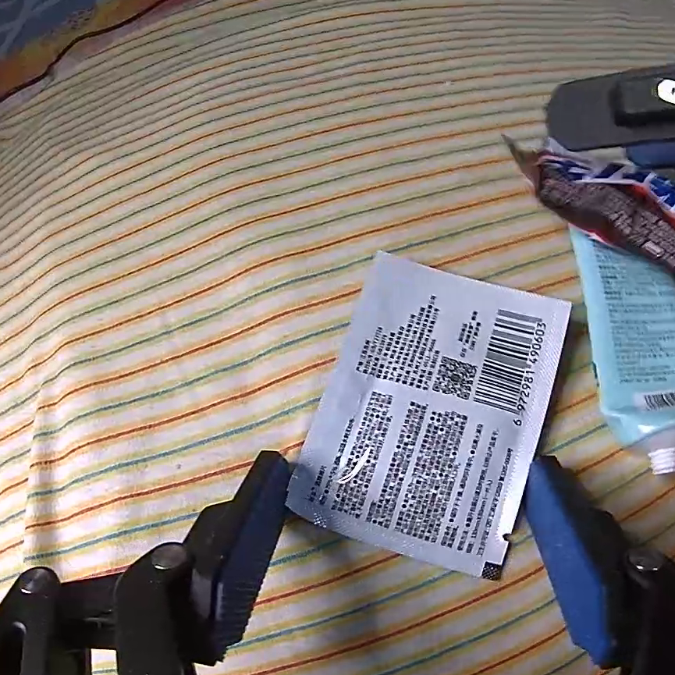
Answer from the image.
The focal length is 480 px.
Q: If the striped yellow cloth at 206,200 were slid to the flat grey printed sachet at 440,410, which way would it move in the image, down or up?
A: Down.
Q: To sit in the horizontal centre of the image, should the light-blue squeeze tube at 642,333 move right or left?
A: Left.
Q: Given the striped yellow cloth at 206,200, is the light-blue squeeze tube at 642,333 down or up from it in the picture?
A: Down.
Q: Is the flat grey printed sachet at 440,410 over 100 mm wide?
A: No.
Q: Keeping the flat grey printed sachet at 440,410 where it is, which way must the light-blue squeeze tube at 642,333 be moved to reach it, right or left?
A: Left.
